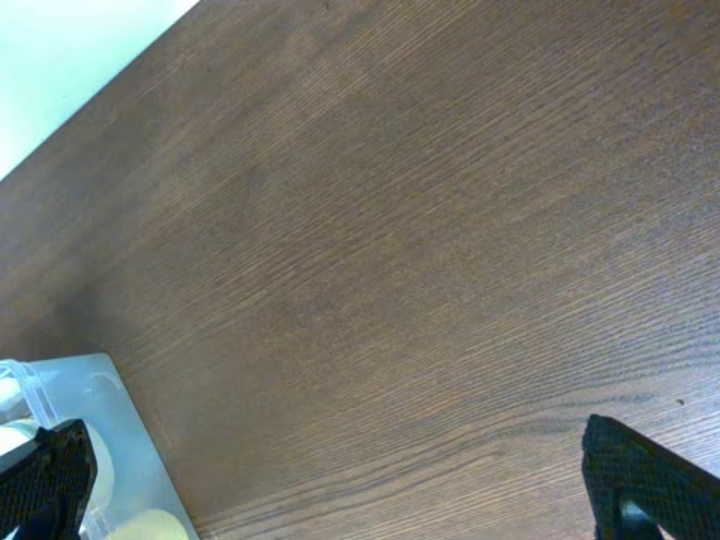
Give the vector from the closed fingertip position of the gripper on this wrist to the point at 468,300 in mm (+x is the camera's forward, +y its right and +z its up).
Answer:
(244, 81, 13)

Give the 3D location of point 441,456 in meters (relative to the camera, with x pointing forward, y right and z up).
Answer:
(0.346, 0.057, -0.131)

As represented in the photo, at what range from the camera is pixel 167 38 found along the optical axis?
0.409 m

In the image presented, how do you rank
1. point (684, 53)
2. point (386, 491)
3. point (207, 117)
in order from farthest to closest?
point (207, 117), point (386, 491), point (684, 53)

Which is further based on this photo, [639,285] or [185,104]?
[185,104]

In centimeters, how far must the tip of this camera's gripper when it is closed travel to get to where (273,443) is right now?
31.5

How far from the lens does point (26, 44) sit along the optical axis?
0.358 meters

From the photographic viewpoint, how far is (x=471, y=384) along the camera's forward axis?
33.9 cm

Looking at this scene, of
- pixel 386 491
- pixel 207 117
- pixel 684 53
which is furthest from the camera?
pixel 207 117

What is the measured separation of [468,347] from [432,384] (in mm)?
37

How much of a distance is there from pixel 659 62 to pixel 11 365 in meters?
0.481

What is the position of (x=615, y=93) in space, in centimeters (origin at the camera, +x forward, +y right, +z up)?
(31.0, 15.8, 10.9)

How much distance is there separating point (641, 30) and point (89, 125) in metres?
0.444

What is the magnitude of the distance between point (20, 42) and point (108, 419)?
12.06 inches

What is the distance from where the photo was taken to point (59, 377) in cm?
36.7

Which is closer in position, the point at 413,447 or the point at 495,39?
the point at 495,39

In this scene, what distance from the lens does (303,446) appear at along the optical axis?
0.378m

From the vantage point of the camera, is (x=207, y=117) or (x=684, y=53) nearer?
(x=684, y=53)

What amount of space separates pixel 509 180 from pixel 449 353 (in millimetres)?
124

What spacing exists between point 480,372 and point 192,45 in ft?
1.143

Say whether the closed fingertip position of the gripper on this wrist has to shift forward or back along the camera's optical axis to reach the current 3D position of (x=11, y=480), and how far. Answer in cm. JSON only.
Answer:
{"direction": "back", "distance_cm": 2.3}

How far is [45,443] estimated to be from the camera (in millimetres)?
80

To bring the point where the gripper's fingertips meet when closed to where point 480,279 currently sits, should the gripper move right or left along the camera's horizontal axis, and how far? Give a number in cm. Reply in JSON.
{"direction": "right", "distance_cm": 8.8}

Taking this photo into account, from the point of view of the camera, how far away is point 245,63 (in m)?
0.387

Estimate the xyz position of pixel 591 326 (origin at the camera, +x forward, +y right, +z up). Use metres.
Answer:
(0.317, 0.146, -0.036)

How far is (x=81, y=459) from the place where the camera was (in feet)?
0.297

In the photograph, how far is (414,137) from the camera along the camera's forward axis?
34.7cm
